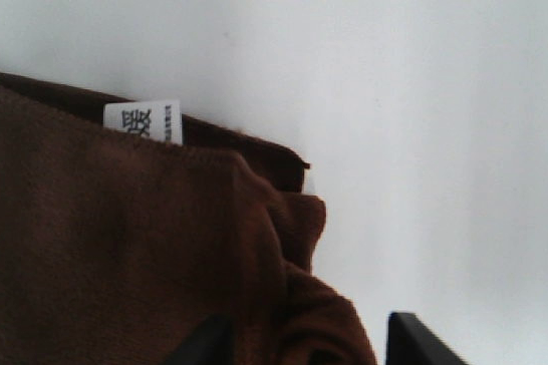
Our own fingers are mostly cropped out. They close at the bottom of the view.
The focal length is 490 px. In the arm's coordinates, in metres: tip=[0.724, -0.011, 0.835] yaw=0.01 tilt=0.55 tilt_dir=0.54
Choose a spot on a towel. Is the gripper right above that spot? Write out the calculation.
Towel: at (127, 238)
Spot straight below the gripper: (228, 296)
Error right in the picture ≈ -0.029 m
Error up in the picture ≈ 0.019 m
Picture right, in the arm's axes = (cos(yaw), sin(yaw)) = (cos(0.01), sin(0.01)) = (1.000, 0.010)
Picture up, in the arm's axes = (-sin(yaw), cos(yaw)) = (-0.010, 1.000)
Move = error right · picture right + error up · picture up = -0.029 · (1.000, 0.010) + 0.019 · (-0.010, 1.000) = (-0.029, 0.019) m
Target = tip + move = (0.724, -0.011) + (-0.029, 0.019) = (0.695, 0.008) m
Length of the move = √((-0.029)² + 0.019²) = 0.035 m
Lined up (within 0.02 m)? 0.035 ≥ 0.02, so no
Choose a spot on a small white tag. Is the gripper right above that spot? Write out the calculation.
Small white tag: at (155, 119)
Spot straight below the gripper: (228, 296)
Error right in the picture ≈ -0.015 m
Error up in the picture ≈ 0.061 m
Picture right, in the arm's axes = (cos(yaw), sin(yaw)) = (cos(0.01), sin(0.01)) = (1.000, 0.010)
Picture up, in the arm's axes = (-sin(yaw), cos(yaw)) = (-0.010, 1.000)
Move = error right · picture right + error up · picture up = -0.015 · (1.000, 0.010) + 0.061 · (-0.010, 1.000) = (-0.016, 0.061) m
Target = tip + move = (0.724, -0.011) + (-0.016, 0.061) = (0.708, 0.050) m
Length of the move = √((-0.016)² + 0.061²) = 0.063 m
Lined up (within 0.02 m)? 0.063 ≥ 0.02, so no
